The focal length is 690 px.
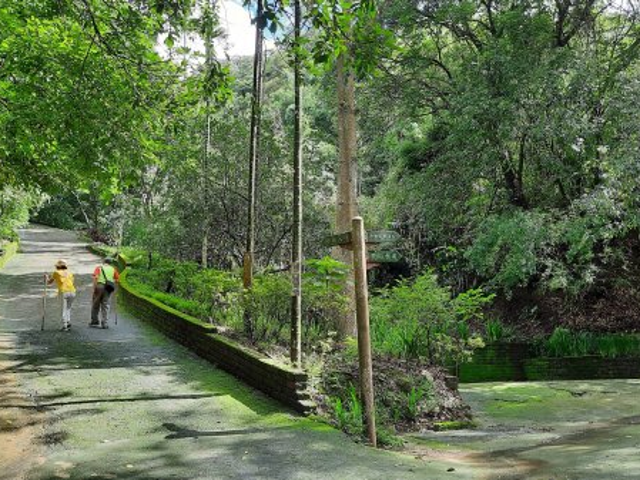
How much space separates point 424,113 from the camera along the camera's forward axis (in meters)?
22.5

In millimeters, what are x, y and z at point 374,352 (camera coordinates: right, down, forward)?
(889, 1851, 11434)

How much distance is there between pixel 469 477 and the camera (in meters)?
6.69

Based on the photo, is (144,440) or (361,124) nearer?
(144,440)

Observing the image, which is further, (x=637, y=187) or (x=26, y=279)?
(x=26, y=279)

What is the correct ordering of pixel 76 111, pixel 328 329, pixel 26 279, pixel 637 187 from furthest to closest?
pixel 26 279 > pixel 637 187 > pixel 328 329 > pixel 76 111

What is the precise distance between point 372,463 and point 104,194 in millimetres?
5715

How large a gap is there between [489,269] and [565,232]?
2429mm

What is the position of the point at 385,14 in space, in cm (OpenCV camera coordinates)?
(183, -629, 1945)

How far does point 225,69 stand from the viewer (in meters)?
7.01

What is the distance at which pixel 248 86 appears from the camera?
5833 cm

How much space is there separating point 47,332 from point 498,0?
15298 mm

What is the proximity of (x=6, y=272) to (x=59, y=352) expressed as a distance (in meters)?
18.2

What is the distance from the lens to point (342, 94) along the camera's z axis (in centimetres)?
1414

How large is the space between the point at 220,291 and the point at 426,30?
477 inches

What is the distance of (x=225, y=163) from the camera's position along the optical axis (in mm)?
20153

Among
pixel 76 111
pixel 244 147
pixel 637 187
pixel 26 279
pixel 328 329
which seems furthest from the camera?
pixel 26 279

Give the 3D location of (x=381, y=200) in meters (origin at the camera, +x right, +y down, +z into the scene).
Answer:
(2.16, -1.41, 24.56)

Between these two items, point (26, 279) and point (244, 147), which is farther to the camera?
point (26, 279)

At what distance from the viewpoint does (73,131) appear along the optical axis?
895 cm

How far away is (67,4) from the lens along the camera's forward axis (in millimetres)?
7754

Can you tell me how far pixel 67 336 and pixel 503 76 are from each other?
1208cm

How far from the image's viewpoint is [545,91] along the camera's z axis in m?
17.4
